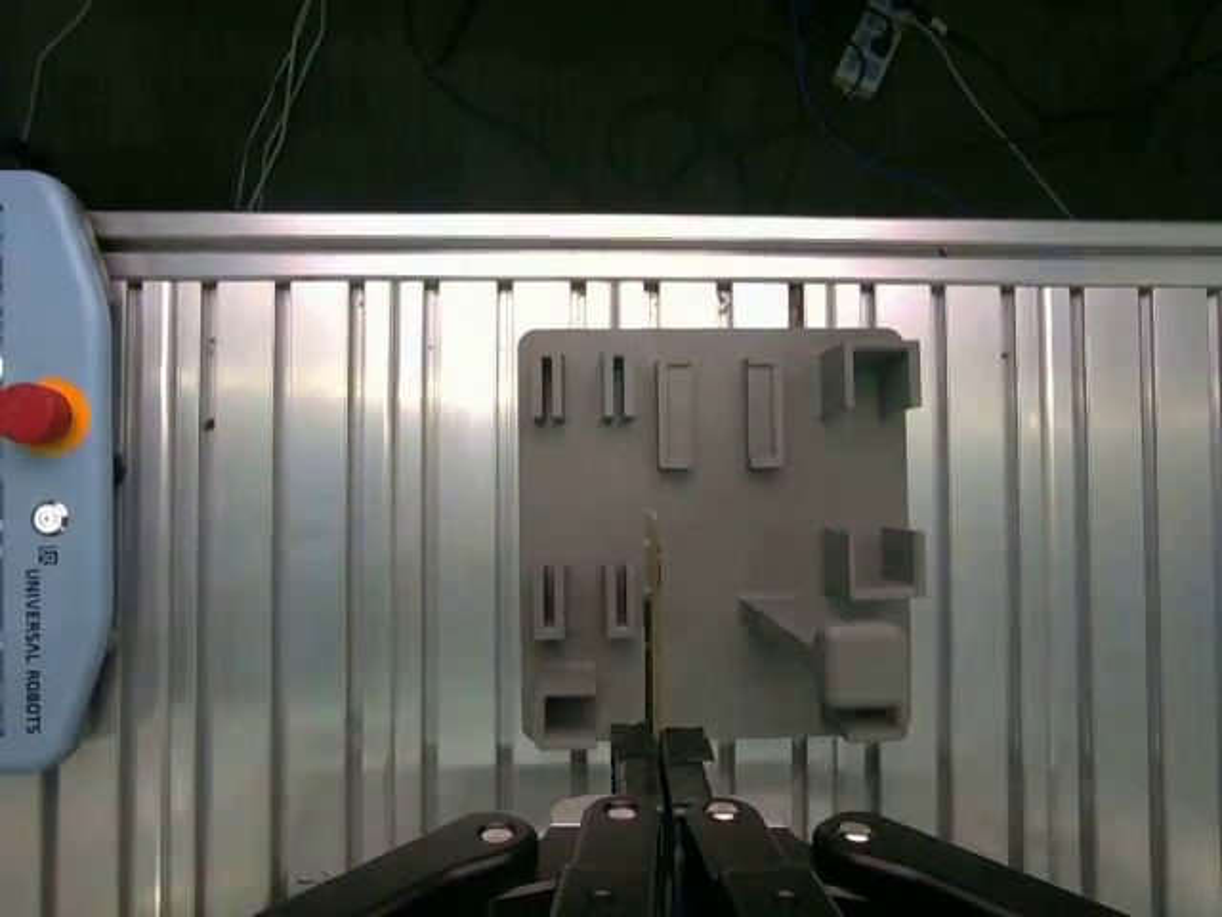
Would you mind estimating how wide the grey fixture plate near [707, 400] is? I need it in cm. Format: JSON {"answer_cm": 20.3}
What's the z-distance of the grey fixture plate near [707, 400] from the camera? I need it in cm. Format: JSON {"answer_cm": 40.3}
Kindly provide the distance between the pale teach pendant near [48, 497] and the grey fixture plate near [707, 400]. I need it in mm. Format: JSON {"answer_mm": 332}
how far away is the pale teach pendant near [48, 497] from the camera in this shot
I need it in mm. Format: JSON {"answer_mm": 365}
